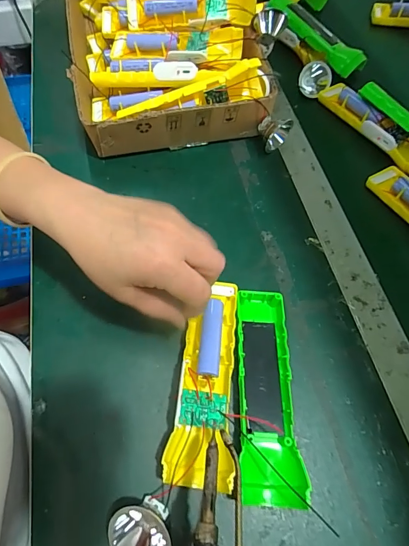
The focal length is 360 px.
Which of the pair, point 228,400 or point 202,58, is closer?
point 228,400

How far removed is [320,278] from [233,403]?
15.4 cm

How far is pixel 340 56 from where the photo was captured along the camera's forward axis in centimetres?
49.4

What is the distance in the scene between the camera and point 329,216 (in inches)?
15.89

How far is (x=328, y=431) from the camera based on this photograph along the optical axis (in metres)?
0.316

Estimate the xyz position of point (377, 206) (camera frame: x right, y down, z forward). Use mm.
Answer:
(204, -80, 437)

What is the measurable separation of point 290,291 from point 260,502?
176 mm

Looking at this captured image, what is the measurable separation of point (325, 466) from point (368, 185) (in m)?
0.295

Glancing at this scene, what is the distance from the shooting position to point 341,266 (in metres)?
0.379

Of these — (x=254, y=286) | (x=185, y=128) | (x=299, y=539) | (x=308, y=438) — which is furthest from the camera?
(x=185, y=128)

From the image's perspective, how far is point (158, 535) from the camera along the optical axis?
268 mm

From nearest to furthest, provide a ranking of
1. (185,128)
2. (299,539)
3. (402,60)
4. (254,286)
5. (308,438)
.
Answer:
(299,539) → (308,438) → (254,286) → (185,128) → (402,60)

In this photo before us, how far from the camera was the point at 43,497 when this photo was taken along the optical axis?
0.280 meters

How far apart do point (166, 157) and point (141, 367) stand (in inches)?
9.64

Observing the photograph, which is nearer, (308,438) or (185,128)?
(308,438)

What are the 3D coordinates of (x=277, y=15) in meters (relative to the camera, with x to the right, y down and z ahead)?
(0.086, -0.306, 0.411)

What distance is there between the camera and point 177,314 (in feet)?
0.886

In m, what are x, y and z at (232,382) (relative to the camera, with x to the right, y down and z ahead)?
(0.022, 0.088, 0.307)

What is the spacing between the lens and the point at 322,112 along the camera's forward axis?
1.596 ft

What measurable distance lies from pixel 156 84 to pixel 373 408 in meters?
0.395

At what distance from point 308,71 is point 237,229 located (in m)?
0.268

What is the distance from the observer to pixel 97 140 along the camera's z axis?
38.5 centimetres

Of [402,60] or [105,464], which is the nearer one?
[105,464]
